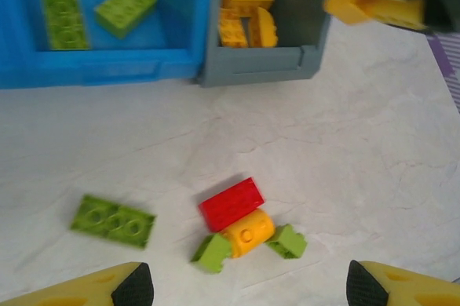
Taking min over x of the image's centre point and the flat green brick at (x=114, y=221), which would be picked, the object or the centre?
The object
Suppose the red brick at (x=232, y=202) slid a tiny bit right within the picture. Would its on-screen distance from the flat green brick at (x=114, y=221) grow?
Yes
